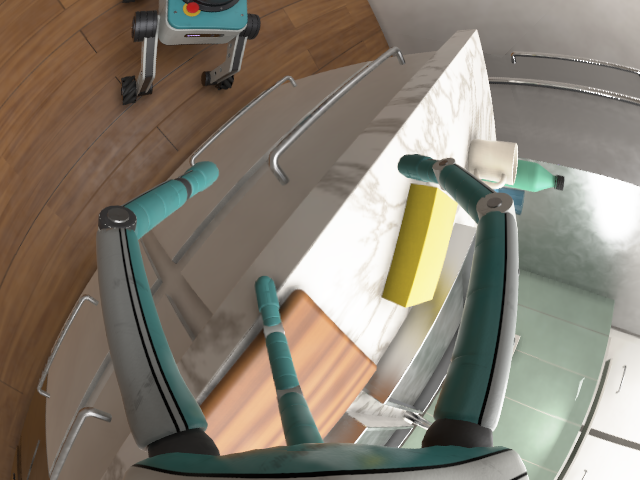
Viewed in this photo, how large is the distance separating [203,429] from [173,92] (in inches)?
42.60

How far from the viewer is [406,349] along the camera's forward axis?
1.174ft

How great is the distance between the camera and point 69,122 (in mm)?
556

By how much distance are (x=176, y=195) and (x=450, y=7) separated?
182.2 centimetres

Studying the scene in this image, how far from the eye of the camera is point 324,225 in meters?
0.220

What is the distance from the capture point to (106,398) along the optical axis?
274mm

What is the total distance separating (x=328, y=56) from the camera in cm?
121.8

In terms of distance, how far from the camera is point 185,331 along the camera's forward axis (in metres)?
0.280

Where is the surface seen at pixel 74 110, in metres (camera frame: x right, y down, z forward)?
(-0.820, -0.433, 0.556)

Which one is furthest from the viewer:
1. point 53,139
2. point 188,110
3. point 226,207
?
point 188,110

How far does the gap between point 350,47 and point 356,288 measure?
62.04 inches

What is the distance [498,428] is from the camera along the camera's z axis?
2.059 ft

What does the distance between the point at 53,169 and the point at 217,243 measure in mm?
804

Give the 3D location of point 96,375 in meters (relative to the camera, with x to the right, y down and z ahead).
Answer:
(-0.413, 0.250, 0.330)

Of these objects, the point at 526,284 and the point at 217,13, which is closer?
the point at 217,13

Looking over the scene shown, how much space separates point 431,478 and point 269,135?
0.600 metres

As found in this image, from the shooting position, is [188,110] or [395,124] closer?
[395,124]

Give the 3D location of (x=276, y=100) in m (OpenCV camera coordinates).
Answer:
(-0.135, -0.434, 0.753)

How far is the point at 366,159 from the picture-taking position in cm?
25.1

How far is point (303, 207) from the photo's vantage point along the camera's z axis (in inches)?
9.81

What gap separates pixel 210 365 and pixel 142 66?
76.2cm

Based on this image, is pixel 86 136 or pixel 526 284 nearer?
pixel 86 136

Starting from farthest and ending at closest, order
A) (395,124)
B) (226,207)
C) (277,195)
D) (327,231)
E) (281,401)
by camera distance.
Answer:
(226,207), (277,195), (395,124), (327,231), (281,401)
